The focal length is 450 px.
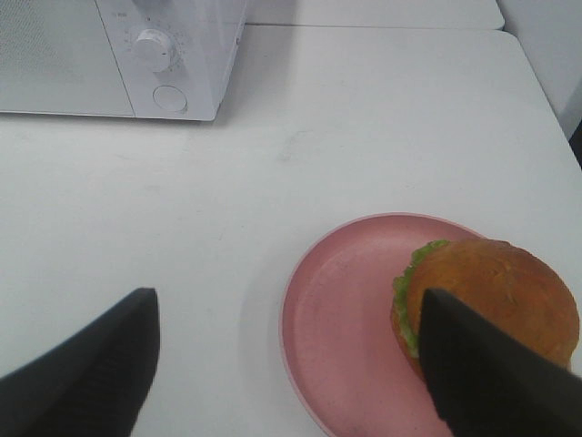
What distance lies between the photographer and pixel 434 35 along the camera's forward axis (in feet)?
2.198

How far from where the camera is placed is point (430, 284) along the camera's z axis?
301mm

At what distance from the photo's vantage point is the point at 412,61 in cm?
62.7

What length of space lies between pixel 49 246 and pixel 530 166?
1.621ft

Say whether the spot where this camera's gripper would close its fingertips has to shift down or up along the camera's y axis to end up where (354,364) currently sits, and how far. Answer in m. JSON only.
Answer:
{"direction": "down", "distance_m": 0.092}

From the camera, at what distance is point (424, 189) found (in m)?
0.470

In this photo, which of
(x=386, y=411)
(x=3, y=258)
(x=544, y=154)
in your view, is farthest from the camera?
(x=544, y=154)

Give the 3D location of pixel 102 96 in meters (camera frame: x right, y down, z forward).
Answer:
(-0.210, -0.116, 0.507)

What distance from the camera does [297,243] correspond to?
427 millimetres

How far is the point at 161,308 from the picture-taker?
38.5 cm

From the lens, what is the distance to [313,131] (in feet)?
1.747

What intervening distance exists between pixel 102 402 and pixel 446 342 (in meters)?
0.073

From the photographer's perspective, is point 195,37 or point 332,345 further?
point 195,37

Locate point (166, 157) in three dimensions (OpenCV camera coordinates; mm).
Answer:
(-139, -49, 506)

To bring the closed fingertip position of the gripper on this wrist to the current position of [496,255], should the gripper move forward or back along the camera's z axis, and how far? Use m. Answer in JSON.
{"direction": "forward", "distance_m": 0.171}

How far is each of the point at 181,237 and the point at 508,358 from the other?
377 millimetres

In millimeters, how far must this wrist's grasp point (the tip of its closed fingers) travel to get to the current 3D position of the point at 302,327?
252

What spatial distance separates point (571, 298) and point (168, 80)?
0.408 metres

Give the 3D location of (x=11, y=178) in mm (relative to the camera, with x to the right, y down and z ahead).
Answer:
(-298, -23, 488)

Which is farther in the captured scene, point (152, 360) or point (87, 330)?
point (152, 360)

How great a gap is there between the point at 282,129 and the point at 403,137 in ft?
0.461

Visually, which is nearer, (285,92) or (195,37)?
(195,37)

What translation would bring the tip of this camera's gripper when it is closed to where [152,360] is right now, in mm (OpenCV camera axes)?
(-34, 8, -8)

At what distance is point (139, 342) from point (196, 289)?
0.300m

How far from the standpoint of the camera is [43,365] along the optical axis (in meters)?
0.079

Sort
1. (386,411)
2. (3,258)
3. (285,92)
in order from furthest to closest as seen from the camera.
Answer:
1. (285,92)
2. (3,258)
3. (386,411)

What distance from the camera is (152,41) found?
0.432m
